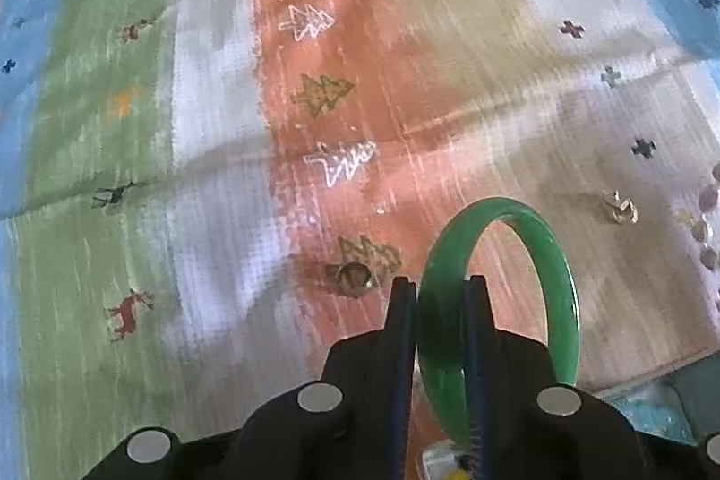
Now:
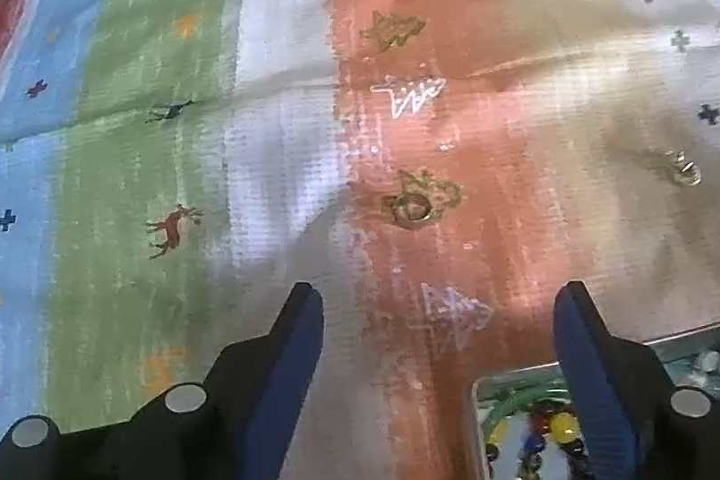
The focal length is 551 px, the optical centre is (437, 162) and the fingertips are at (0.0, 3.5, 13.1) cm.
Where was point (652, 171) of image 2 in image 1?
[589, 214]
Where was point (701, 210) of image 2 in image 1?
[641, 247]
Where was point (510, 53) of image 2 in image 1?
[439, 107]
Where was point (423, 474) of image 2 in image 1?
out of view
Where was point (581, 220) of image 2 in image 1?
[521, 272]
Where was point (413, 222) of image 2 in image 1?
[356, 290]
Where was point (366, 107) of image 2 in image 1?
[301, 178]
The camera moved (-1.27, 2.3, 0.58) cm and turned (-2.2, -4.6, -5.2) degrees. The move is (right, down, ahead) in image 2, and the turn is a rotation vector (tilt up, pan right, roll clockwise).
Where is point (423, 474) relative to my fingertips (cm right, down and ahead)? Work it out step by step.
Match in image 1: out of view, so can't triangulate
Estimated depth ≈ 21.6 cm
Right of the camera ≈ -0.6 cm
Down from the camera ≈ 13.8 cm
From the fingertips = (right, down, depth) - fingertips = (-0.6, 13.8, 21.6) - (0.0, 3.5, 13.1) = (-0.6, 10.3, 8.5) cm
Would the fingertips close on that exact spot? no
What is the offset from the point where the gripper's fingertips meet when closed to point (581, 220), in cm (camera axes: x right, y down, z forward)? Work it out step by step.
Match in image 1: (521, 272)
Lens distortion: small
Corrected for the turn = (521, 272) rotated by (2.2, 4.6, 5.2) degrees = (557, 261)
Disparity in y = 261 - 220 = 41 px
Pixels from centre = 261 - 162 = 99 px
Depth = (focal length * move down - pixels from centre * move ahead) / disparity = (551 * 2.3 - 99 * 0.58) / 41 = (1267.3 - 57.42) / 41 = 1209.88 / 41 = 29.5 cm
Right of the camera ≈ 7.9 cm
Down from the camera ≈ 3.2 cm
From the fingertips = (right, down, depth) - fingertips = (7.9, 3.2, 29.5) - (0.0, 3.5, 13.1) = (7.9, -0.3, 16.4) cm
Would the fingertips close on that exact spot? no
